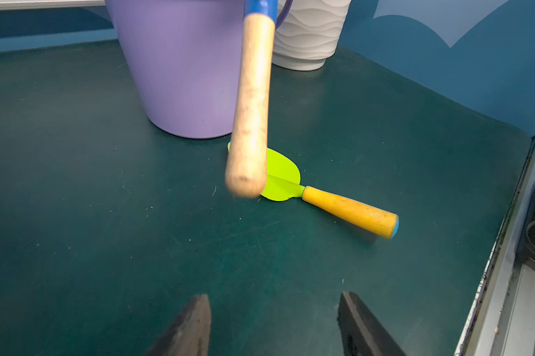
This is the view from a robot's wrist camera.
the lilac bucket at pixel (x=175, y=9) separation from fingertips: 21.8 cm
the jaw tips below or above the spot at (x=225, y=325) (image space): Above
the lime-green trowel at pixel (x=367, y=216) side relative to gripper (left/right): Right
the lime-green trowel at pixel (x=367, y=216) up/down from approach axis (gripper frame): Down: 6.7 cm
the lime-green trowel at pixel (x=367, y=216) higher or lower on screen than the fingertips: Higher
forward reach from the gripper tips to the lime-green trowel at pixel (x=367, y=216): 12.5 cm
